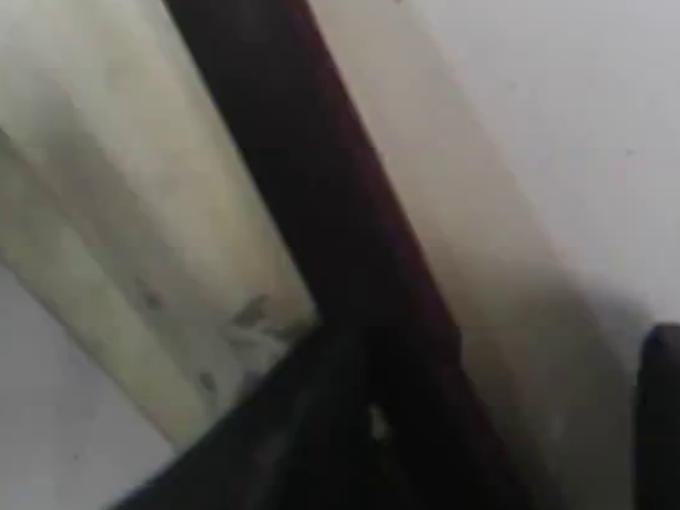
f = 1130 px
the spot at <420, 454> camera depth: 0.13 metres.
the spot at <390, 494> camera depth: 0.13 metres.
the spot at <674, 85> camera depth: 0.11 metres.
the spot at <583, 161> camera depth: 0.12 metres.
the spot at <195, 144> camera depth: 0.14 metres.
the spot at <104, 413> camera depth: 0.20 metres.
